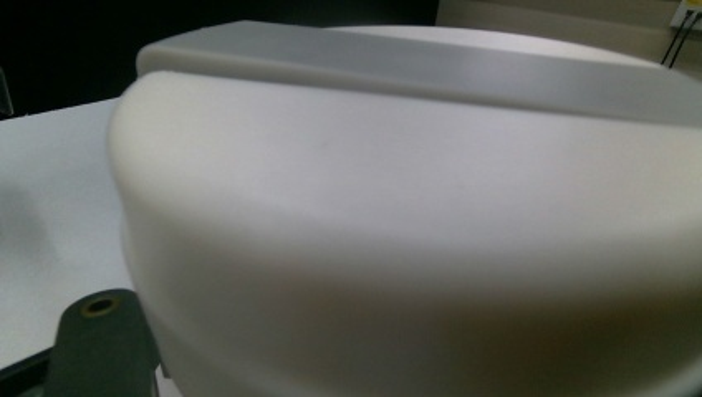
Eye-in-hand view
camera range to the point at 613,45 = 42.1 inches
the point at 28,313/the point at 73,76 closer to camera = the point at 28,313
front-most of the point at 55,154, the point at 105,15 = the point at 55,154
